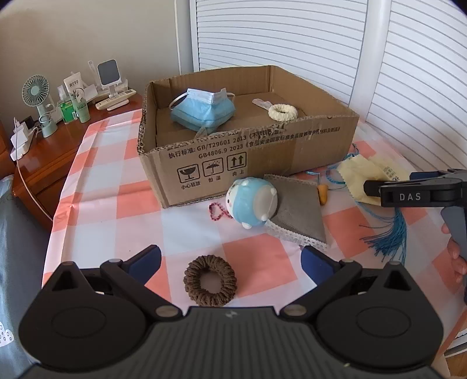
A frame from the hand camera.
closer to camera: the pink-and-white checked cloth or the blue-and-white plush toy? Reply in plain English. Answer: Should be the blue-and-white plush toy.
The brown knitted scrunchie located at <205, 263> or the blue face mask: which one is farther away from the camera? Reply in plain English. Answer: The blue face mask, I'd say.
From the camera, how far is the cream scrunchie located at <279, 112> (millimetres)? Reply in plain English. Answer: I'd estimate 322 mm.
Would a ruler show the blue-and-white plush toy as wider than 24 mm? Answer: Yes.
